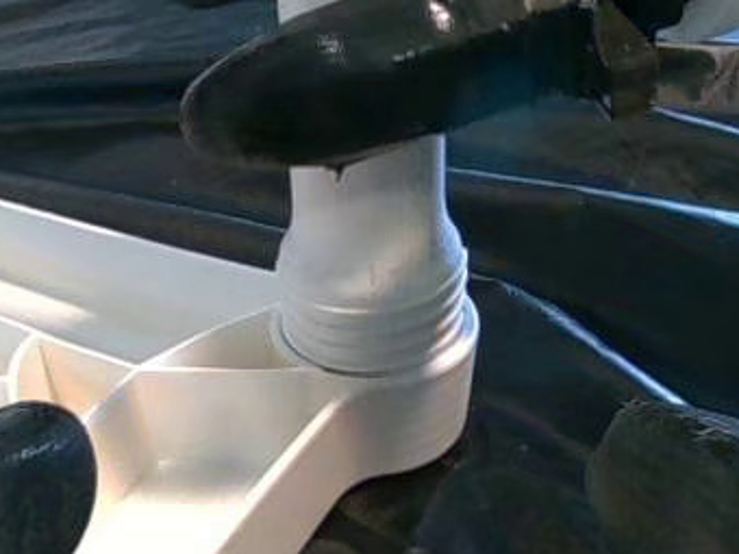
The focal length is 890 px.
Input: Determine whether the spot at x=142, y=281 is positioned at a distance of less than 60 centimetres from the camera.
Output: yes
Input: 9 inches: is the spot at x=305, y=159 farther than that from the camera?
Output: no
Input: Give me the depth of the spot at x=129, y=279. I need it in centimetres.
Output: About 27.0 centimetres.
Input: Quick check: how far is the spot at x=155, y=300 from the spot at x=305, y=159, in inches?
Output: Somewhere around 5.1 inches.
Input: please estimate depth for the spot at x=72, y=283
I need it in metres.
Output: Maybe 0.282 metres.
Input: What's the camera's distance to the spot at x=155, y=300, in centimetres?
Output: Around 26.7 centimetres.
